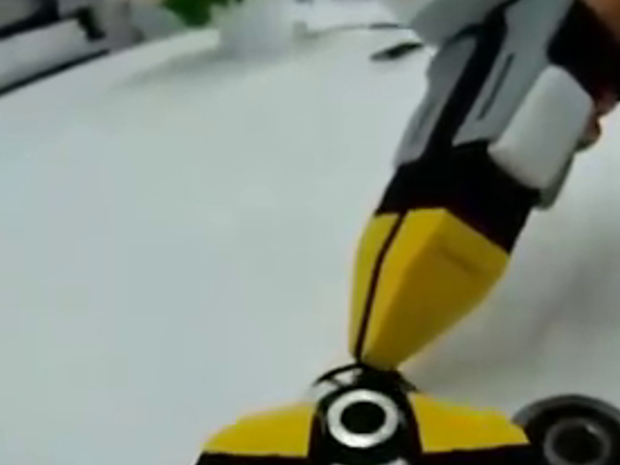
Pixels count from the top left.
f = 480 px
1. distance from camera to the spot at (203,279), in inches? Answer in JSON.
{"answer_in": 8.9}
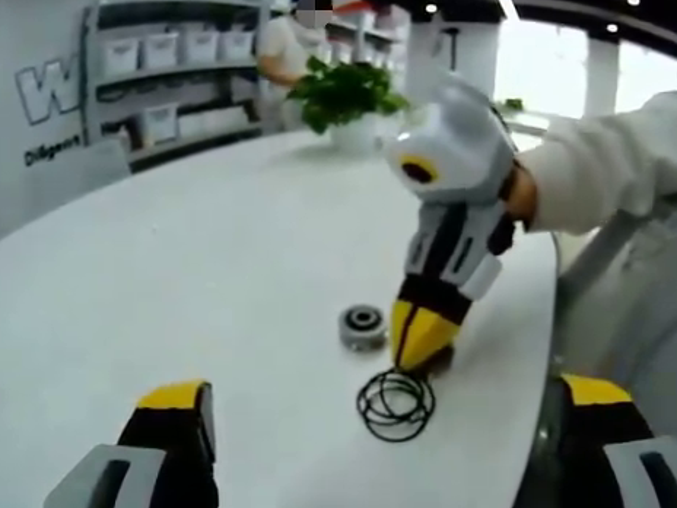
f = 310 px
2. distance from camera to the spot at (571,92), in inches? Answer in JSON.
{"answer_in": 131.9}
